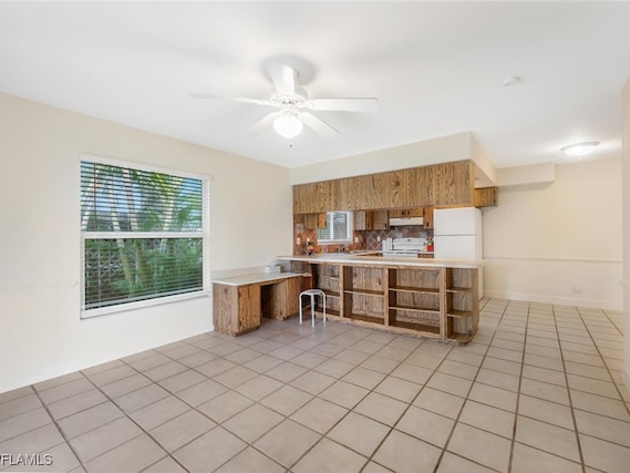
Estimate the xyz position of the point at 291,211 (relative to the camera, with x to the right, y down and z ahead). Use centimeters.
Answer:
(-42, -48, 552)

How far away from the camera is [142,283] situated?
3.60m

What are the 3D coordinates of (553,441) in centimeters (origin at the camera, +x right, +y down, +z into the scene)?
(152, 131, 177)

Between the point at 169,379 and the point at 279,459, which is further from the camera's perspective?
the point at 169,379

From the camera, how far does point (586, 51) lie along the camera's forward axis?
1.92 meters

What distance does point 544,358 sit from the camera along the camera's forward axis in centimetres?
293

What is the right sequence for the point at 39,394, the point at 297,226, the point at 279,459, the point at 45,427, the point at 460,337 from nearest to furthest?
1. the point at 279,459
2. the point at 45,427
3. the point at 39,394
4. the point at 460,337
5. the point at 297,226

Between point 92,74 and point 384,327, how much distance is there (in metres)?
3.96

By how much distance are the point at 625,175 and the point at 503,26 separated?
1739 mm

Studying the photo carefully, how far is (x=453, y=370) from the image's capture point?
275 centimetres

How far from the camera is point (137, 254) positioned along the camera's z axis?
11.7 ft

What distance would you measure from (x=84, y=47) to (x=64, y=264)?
204 centimetres

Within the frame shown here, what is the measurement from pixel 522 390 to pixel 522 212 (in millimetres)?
4212

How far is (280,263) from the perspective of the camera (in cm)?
513

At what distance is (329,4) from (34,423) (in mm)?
3405

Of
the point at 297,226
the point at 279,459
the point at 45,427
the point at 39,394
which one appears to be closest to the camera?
the point at 279,459

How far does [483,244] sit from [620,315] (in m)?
2.28

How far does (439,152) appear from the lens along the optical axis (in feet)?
12.0

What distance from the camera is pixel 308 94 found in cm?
258

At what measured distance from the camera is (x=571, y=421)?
6.39ft

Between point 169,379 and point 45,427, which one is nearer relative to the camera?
point 45,427

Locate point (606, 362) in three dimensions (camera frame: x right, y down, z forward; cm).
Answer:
(294, 127, 277)
